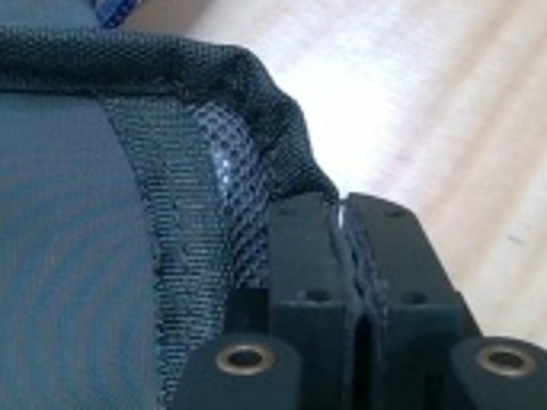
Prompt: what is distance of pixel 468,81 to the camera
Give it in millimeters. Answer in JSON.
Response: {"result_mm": 143}

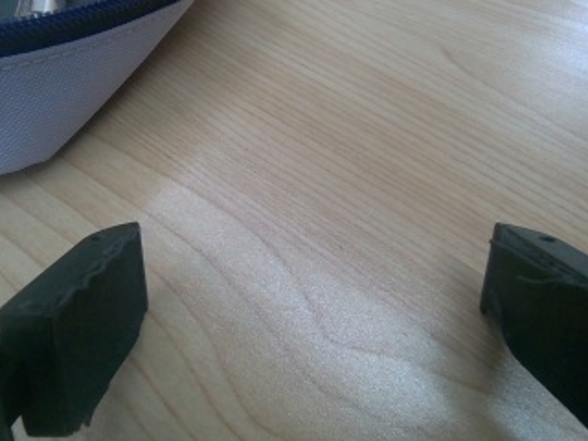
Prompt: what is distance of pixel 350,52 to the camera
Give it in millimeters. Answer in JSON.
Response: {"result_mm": 146}

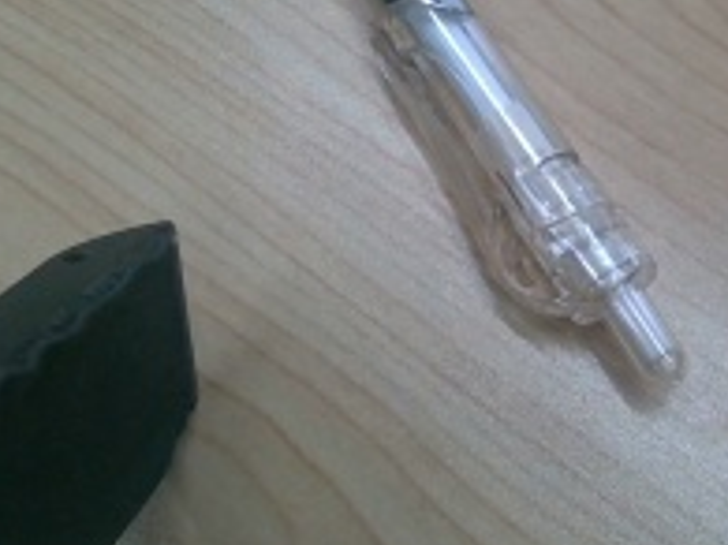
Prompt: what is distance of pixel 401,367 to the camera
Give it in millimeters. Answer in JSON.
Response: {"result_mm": 100}

